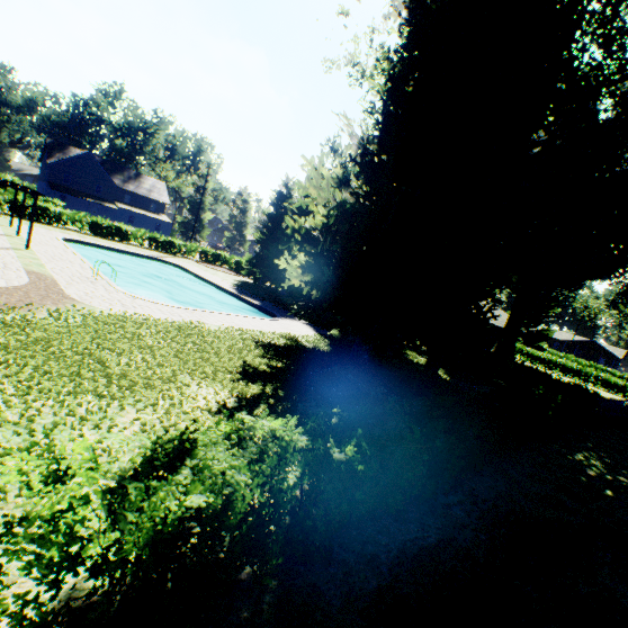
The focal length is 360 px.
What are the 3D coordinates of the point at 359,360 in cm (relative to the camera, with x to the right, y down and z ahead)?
(225, 232, 1775)

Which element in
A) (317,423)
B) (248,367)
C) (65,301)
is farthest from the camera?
(65,301)

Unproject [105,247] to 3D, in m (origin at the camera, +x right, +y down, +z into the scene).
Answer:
(-18.75, -5.99, 32.78)

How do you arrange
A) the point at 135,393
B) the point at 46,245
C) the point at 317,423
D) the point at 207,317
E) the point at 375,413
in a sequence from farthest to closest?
the point at 46,245 → the point at 207,317 → the point at 135,393 → the point at 375,413 → the point at 317,423

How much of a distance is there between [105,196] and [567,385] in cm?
7790

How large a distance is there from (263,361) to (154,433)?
6615mm

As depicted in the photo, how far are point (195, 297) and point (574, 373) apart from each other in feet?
150

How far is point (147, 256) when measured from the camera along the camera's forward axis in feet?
116

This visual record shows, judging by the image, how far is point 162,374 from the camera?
965cm

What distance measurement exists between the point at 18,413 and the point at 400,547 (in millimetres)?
6947

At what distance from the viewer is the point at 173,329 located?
13950 mm

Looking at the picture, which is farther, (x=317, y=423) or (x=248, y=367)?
(x=248, y=367)

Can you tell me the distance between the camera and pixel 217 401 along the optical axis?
29.3 ft

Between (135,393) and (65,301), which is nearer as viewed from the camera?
(135,393)

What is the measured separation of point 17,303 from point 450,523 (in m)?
13.8

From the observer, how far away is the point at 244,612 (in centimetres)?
406

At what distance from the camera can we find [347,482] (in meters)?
5.14

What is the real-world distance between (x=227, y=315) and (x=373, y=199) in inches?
378

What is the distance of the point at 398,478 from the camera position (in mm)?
6392

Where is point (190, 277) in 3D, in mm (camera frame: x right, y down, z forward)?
(-11520, -3394, 33923)

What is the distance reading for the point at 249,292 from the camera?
31579 mm

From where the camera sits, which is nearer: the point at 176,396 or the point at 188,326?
the point at 176,396

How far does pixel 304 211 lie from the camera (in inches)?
1385
